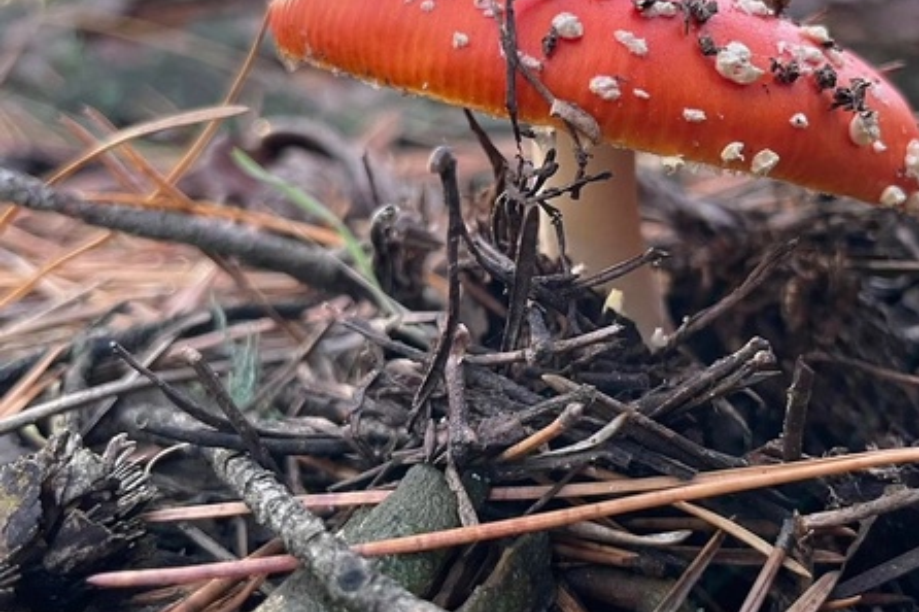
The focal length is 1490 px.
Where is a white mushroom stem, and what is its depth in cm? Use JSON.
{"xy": [606, 231], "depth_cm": 24.5}
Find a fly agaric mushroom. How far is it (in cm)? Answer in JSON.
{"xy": [604, 64], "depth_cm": 19.7}
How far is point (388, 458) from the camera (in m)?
0.199
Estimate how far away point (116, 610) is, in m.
0.184
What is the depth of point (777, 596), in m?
0.188
